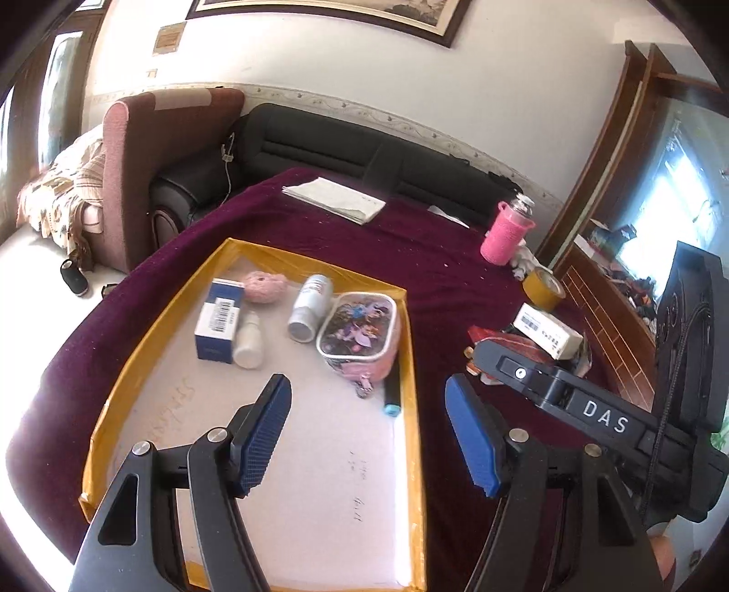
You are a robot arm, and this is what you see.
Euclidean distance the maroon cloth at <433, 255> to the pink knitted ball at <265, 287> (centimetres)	35.5
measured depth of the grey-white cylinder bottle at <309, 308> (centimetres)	26.9
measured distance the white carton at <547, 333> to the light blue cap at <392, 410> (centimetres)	27.0
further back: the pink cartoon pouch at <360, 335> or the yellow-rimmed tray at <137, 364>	pink cartoon pouch
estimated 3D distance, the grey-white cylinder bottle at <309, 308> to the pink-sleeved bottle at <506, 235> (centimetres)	50.9
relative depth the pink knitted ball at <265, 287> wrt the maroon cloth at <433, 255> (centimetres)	-25.5
